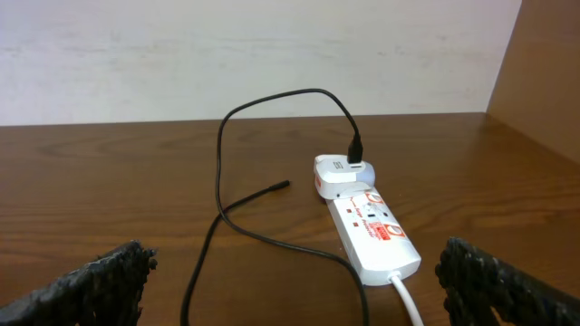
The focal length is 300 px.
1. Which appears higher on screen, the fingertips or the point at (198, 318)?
The fingertips.
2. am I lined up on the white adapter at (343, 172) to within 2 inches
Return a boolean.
False
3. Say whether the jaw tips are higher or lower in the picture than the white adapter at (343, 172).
Lower.
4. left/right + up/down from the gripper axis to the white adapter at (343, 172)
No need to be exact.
Right by 3 inches / down by 3 inches.
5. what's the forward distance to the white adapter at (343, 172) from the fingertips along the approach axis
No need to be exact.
9 inches.
